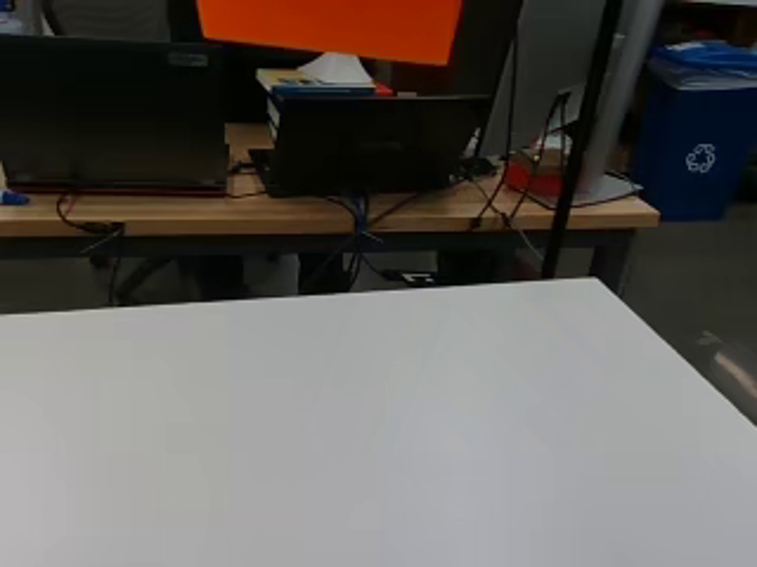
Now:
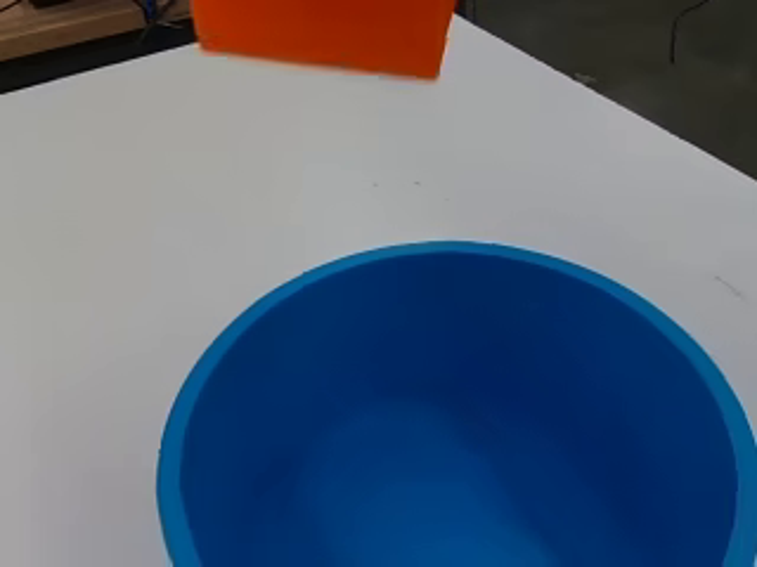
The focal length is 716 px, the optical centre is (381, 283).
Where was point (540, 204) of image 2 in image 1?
[713, 534]
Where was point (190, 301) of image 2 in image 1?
[408, 542]
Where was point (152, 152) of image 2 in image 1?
[382, 386]
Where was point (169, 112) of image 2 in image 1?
[397, 350]
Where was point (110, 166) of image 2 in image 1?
[348, 390]
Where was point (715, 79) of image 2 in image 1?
out of view
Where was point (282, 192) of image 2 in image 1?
[487, 455]
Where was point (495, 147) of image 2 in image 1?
[674, 463]
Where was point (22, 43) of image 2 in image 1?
[255, 225]
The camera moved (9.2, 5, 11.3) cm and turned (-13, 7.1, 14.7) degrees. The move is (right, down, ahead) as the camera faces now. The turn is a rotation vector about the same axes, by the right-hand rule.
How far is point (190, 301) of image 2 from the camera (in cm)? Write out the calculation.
Same point in image 1: (408, 542)
Lens distortion: small
Corrected for the turn = (408, 542) rotated by (13, -7.1, -14.7) degrees = (362, 367)
Parallax in x = 362 - 190 = 172 px
Pixels from centre = 362 - 381 = -19 px
Depth = (focal length * move right - pixels from centre * move ahead) / parallax = (716 * 9.2 - (-19) * 11.3) / 172 = (6587.2 - (-214.7)) / 172 = 6801.9 / 172 = 39.5 cm
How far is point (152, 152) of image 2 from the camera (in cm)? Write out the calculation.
Same point in image 1: (382, 386)
Lens distortion: small
Corrected for the turn = (382, 386) rotated by (13, -7.1, -14.7) degrees = (299, 232)
Parallax in x = 299 - 152 = 147 px
Pixels from centre = 299 - 381 = -82 px
Depth = (focal length * move right - pixels from centre * move ahead) / parallax = (716 * 9.2 - (-82) * 11.3) / 147 = (6587.2 - (-926.6)) / 147 = 7513.8 / 147 = 51.1 cm
